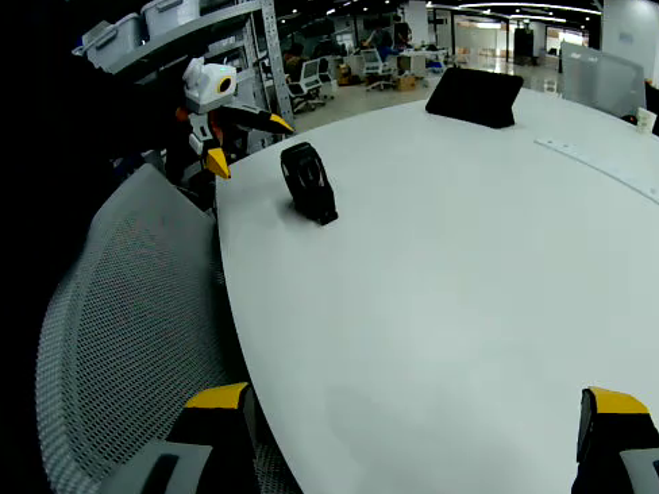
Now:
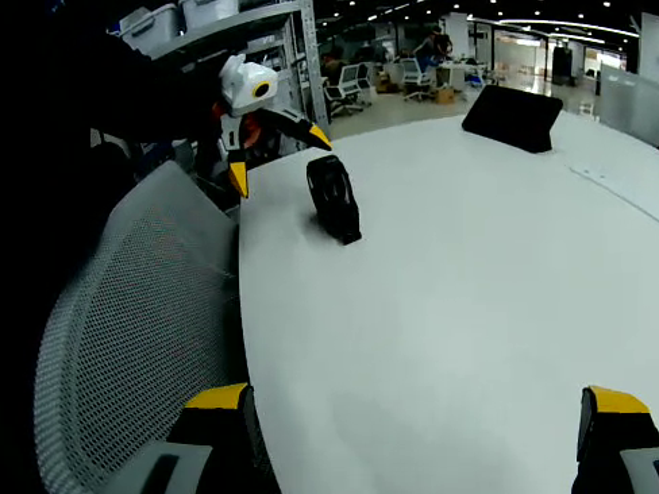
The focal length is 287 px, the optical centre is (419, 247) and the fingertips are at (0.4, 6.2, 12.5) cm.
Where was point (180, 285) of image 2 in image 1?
[168, 279]
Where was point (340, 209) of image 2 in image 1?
[316, 192]
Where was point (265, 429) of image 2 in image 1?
[266, 418]
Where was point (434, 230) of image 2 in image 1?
[407, 205]
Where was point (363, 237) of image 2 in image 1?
[340, 217]
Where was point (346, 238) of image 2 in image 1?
[323, 219]
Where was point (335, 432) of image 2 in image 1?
[333, 426]
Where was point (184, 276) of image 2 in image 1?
[171, 269]
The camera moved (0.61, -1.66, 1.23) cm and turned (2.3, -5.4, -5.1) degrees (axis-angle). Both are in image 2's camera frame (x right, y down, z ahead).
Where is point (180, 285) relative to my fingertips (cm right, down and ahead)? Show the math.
Match in image 1: (168, 279)
Lens distortion: too large to triangulate
Depth ≈ 21.0 cm
Right of the camera ≈ -23.8 cm
Down from the camera ≈ 3.7 cm
Offset = (right, down, depth) - fingertips = (-23.8, 3.7, 21.0) - (0.4, 6.2, 12.5) = (-24.2, -2.5, 8.5) cm
Between the fingers? no
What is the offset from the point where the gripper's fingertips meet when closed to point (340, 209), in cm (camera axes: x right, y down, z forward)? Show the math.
Match in image 1: (316, 192)
Lens distortion: too large to triangulate
Depth ≈ 32.3 cm
Right of the camera ≈ -9.1 cm
Down from the camera ≈ -4.4 cm
Offset = (right, down, depth) - fingertips = (-9.1, -4.4, 32.3) - (0.4, 6.2, 12.5) = (-9.5, -10.6, 19.8) cm
Between the fingers? no
